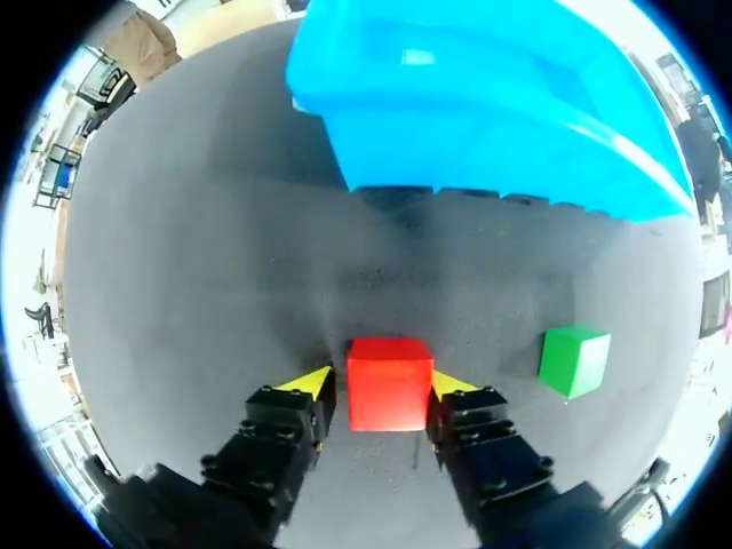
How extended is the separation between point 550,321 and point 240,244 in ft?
0.535

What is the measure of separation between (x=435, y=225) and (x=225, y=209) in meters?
0.103

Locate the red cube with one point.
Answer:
[390, 383]

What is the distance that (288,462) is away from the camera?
1.99 inches

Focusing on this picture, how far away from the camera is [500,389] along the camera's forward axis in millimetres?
103

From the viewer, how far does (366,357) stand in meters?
0.081

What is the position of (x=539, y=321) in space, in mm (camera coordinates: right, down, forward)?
(84, 22, 103)

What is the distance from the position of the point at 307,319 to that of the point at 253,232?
0.048 m

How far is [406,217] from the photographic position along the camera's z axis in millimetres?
102

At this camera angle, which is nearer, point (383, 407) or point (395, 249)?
point (383, 407)

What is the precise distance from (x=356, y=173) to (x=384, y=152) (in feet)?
0.066

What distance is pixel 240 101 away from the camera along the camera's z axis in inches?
3.98

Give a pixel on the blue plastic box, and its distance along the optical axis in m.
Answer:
[491,102], 0.036 m

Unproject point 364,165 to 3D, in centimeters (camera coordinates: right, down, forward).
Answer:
(-0.4, -3.9, 7.6)

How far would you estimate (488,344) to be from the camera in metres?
0.103

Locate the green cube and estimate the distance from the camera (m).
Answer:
[574,360], 0.078 m

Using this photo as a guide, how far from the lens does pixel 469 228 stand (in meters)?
0.101

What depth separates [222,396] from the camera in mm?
102
